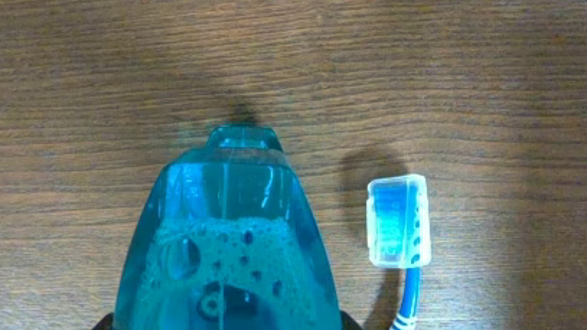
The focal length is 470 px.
How far does the camera sit from the spot at pixel x=414, y=88?
(1) 0.203 m
(2) 0.600 m
(3) 1.032 m
(4) 0.349 m
(1)
How far is the spot at pixel x=175, y=101 from me, looking through this camera?
(1) 0.872 m
(2) 0.413 m
(3) 0.196 m
(3)
Camera-to-spot at pixel x=144, y=2 range?
(1) 0.098 m
(2) 0.051 m
(3) 0.190 m
(4) 0.026 m
(3)
What distance is the spot at pixel x=273, y=307 from the camera at?
(1) 0.067 m
(2) 0.103 m
(1)
Does the spot at pixel x=382, y=68 fall at a range of less than 0.41 m from the camera?
(1) Yes
(2) No
(1)
What distance is the spot at pixel x=19, y=137 from the camera at?
(1) 0.192 m
(2) 0.110 m
(1)
